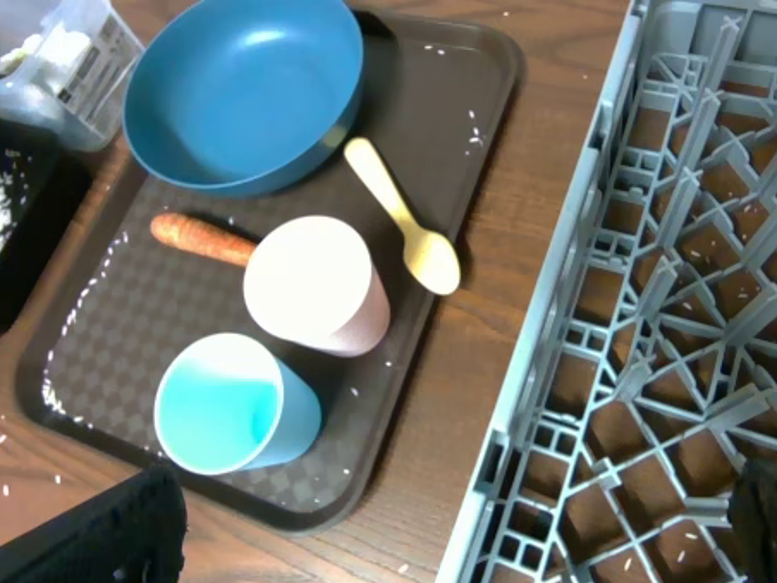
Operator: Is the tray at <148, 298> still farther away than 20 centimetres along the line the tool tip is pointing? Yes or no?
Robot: Yes
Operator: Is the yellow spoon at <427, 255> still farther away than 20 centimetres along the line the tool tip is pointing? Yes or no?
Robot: Yes
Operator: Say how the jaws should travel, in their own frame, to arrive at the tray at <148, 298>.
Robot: Left by 23.7 centimetres, down by 10.4 centimetres and forward by 32.7 centimetres
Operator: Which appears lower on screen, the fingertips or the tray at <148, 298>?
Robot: The fingertips
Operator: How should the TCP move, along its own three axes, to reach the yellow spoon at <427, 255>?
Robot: Left by 1.5 centimetres, down by 5.6 centimetres and forward by 29.2 centimetres
